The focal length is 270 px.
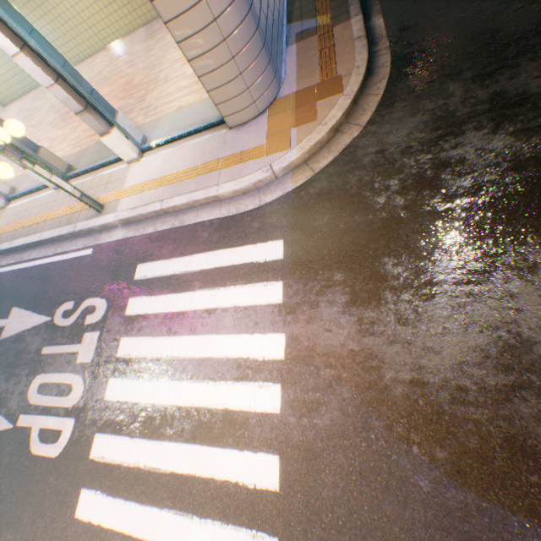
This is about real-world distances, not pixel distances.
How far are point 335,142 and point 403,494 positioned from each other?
4.96 meters

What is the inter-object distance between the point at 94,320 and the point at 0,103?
15.9m

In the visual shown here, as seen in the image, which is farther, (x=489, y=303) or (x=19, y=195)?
(x=19, y=195)

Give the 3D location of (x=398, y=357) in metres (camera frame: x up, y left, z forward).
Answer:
(-1.03, -1.50, 3.17)

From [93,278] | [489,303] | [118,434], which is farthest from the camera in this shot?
[93,278]

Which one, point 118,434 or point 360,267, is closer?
point 360,267

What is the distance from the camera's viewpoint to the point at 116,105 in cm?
862

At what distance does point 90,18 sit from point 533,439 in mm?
16304

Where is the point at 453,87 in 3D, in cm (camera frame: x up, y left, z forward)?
(290, -290, 429)

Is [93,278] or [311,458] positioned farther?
[93,278]

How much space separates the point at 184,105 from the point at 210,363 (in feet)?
21.2

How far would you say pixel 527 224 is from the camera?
125 inches

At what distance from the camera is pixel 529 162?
3.44 metres

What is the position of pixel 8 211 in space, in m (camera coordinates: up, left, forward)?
(1.87, 8.34, 8.62)

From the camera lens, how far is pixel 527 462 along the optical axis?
2465mm

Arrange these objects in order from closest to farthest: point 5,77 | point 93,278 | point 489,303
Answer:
point 489,303 → point 93,278 → point 5,77

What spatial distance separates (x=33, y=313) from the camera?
635cm

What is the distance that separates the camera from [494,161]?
3.61 metres

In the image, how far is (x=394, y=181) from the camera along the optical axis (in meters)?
4.06

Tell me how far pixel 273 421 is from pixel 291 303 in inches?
60.6

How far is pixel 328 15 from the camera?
5988mm

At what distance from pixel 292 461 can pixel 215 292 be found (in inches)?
102

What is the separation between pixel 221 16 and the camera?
4117mm
